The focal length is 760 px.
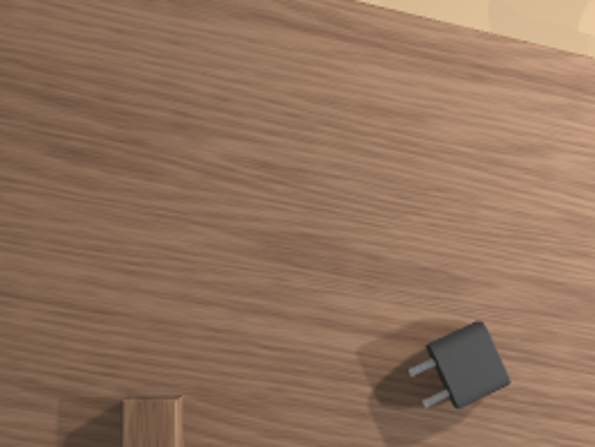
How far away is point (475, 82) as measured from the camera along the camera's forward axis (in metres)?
0.436

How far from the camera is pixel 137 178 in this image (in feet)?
1.434

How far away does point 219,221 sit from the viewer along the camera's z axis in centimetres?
43.3

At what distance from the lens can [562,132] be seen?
0.431 meters

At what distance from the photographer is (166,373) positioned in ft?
1.398

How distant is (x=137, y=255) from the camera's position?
1.420ft

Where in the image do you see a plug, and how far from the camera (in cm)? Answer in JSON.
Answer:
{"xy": [464, 366], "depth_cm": 39.7}
